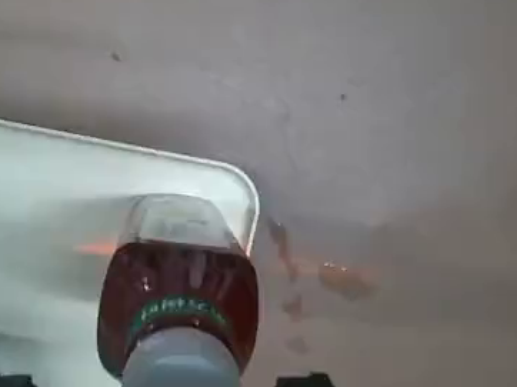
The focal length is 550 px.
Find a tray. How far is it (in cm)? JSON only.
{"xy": [4, 212], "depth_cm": 41.2}
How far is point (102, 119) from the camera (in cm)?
40.6
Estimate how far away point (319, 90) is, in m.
0.411
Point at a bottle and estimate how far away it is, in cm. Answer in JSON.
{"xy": [179, 307], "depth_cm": 20.6}
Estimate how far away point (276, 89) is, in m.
0.409
